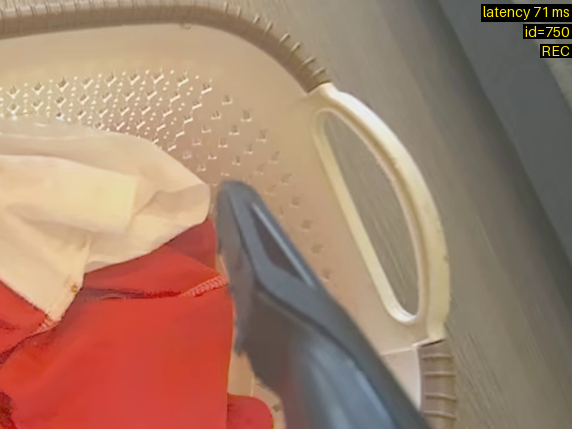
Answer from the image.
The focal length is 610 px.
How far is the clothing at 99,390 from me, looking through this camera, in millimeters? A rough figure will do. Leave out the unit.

274

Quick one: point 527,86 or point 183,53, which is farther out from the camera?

point 527,86

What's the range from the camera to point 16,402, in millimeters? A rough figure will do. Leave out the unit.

255

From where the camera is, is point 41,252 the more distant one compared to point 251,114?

no

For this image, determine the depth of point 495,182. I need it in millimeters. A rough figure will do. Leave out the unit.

522

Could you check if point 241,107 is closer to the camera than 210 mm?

no

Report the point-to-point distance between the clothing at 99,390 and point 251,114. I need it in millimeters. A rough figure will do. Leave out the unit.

153

